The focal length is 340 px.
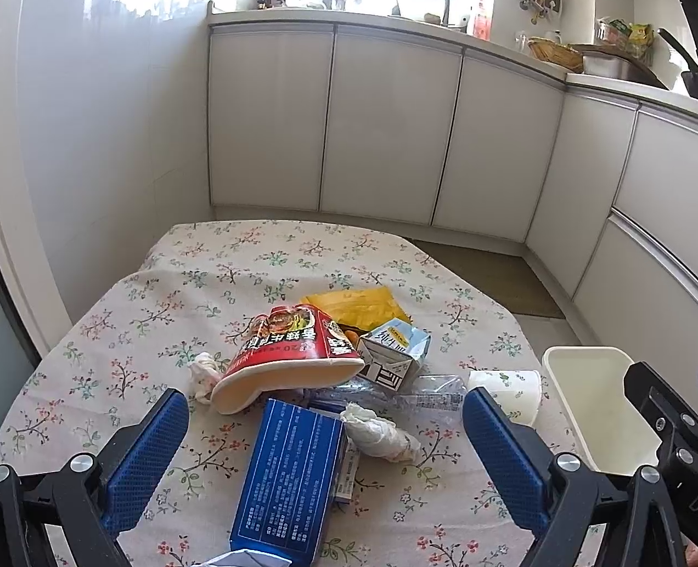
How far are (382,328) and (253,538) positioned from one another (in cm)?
22.7

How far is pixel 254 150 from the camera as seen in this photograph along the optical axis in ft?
3.38

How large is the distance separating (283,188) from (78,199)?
72.9 centimetres

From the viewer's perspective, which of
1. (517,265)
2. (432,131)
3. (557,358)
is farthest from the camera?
(517,265)

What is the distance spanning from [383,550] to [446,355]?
9.48 inches

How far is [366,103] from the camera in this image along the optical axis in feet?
3.11

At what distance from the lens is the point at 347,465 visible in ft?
0.80

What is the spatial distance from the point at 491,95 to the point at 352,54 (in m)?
0.46

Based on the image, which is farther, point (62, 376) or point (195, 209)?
point (195, 209)

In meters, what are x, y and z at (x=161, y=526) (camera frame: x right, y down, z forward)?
(-0.142, 0.186, 0.180)

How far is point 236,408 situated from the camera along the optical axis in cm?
27.4

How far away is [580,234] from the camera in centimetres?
85.8

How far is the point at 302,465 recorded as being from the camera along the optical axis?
0.20 m

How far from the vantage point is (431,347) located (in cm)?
39.8

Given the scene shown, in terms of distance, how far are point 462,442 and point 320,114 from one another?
3.230ft

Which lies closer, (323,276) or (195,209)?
(323,276)

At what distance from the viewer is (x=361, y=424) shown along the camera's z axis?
22.6 cm

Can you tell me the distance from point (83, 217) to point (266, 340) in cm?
49.8

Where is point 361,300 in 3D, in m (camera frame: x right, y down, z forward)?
(0.015, 0.021, 0.417)

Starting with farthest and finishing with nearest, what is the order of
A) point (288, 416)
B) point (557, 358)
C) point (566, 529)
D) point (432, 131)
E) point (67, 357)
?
point (432, 131), point (557, 358), point (67, 357), point (288, 416), point (566, 529)

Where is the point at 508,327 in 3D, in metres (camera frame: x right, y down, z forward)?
(0.229, 0.061, 0.445)

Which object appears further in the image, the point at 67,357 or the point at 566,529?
the point at 67,357

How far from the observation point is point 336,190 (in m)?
1.12
